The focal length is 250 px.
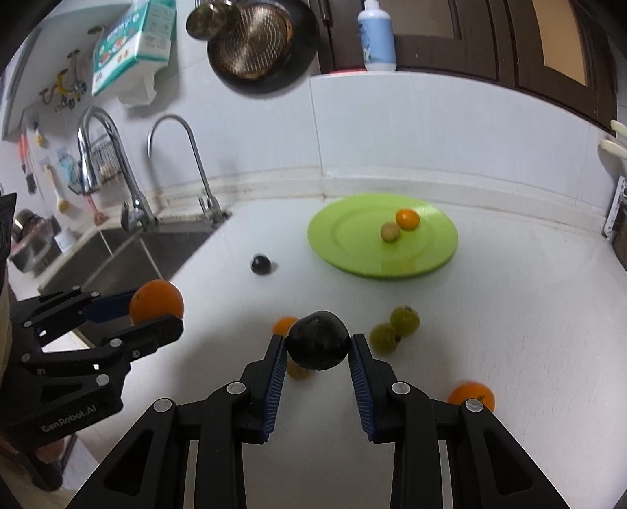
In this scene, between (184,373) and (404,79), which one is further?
(404,79)

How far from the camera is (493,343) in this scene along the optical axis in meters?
0.19

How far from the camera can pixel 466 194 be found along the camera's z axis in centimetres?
40.5

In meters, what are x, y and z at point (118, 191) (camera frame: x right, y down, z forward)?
(-0.714, -0.249, 0.698)

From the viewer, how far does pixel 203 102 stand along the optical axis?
0.45 m

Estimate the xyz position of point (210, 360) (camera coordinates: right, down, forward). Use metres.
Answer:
(-0.108, 0.109, 0.229)

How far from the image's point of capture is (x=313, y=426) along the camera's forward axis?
6.54 inches

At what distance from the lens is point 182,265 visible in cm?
39.7

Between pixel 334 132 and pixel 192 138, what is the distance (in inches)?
10.71

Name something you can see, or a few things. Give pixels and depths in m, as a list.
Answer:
- small orange fruit (407, 219): 0.347 m
- dark round fruit (318, 340): 0.104 m
- white counter (517, 319): 0.207 m

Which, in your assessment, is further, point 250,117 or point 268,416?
point 250,117

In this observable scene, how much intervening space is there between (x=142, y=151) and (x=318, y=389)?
0.76 metres

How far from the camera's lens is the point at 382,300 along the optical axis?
0.27 metres

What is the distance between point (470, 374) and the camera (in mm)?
175

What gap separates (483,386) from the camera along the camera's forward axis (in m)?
0.14

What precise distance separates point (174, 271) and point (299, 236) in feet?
0.74

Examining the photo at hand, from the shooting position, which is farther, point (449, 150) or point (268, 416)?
point (449, 150)

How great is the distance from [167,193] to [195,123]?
242 mm
